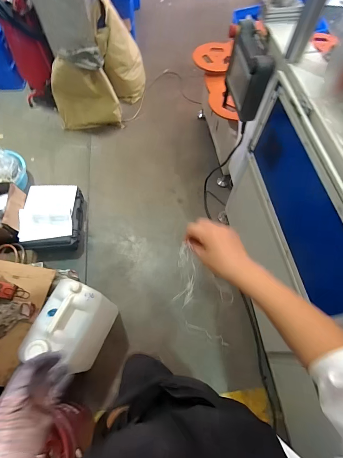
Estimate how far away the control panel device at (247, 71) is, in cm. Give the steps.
Opposite edges: (259, 34), (239, 120)
Real size ~ 32.7 cm
Apparent size = sqrt((259 - 239)**2 + (120 - 34)**2) = 88 px
Focal length ~ 250 px
Depth = focal length * real size / apparent size = 250 * 32.7 / 88 = 92.9 cm
